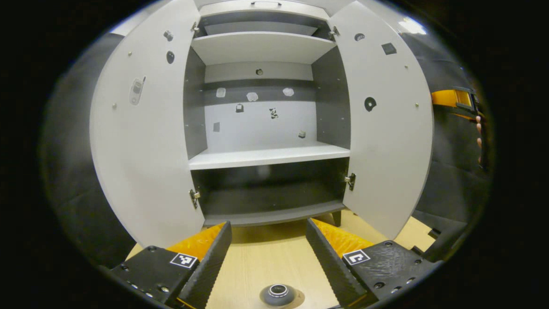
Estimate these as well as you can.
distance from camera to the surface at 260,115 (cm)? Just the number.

59.7

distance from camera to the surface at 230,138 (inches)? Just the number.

23.6

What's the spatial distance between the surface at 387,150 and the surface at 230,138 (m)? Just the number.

0.551

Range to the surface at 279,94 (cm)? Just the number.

58.7

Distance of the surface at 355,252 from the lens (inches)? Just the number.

2.6

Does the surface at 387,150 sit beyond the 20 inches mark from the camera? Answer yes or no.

No

